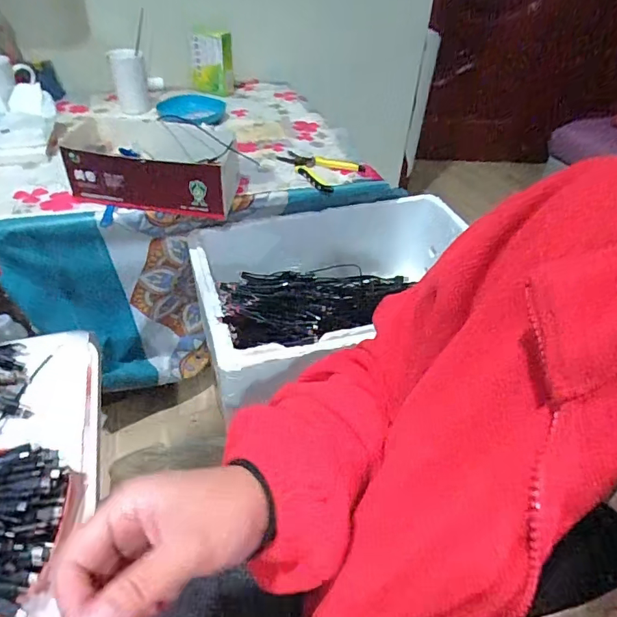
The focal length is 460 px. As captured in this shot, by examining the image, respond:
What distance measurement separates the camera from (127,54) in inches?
37.17

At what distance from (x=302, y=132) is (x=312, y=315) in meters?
0.497

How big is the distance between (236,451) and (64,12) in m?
1.110

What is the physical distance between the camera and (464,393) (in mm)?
248

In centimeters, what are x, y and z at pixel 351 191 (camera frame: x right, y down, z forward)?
(8.1, -22.0, 86.6)

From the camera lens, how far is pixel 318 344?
0.668 metres

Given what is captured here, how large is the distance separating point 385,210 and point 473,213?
1.112 meters

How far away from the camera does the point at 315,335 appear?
68.7cm

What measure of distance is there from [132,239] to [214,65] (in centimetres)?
54.2

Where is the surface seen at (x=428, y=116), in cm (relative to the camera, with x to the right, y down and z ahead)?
(46.0, -73.8, 176.1)

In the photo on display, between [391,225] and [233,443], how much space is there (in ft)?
2.448

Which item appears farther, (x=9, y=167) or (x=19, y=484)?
(x=9, y=167)

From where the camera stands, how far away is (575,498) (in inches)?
6.81

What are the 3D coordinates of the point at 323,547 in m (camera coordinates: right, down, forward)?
(0.009, 0.145, 0.283)

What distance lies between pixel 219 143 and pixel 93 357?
42.1 cm

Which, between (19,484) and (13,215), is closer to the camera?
(19,484)

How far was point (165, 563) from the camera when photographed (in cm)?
23.0

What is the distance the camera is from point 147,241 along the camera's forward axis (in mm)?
805

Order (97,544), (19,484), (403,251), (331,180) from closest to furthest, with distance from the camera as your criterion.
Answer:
(97,544)
(19,484)
(331,180)
(403,251)

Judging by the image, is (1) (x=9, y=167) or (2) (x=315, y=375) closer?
(2) (x=315, y=375)

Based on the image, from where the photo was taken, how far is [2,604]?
0.326 meters

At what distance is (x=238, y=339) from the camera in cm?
66.6

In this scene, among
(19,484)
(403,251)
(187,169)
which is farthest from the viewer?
(403,251)
